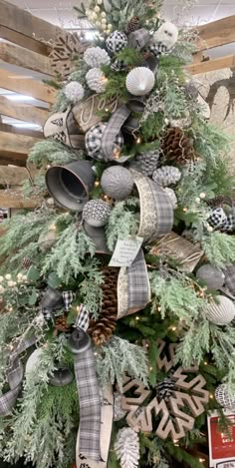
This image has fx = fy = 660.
The wooden snowflake ornament at (168, 409) sits 6.8 feet from the camera.
The black and white checkered ornament at (97, 141) appears at a camera distance of 6.7 feet.
The distance separating the wooden snowflake ornament at (168, 409) and the pine cone at (107, 309) is roughly 1.3 feet.
The direct distance between the point at (121, 75) and the black and white checkered ornament at (97, 141) works out to 0.8 feet.
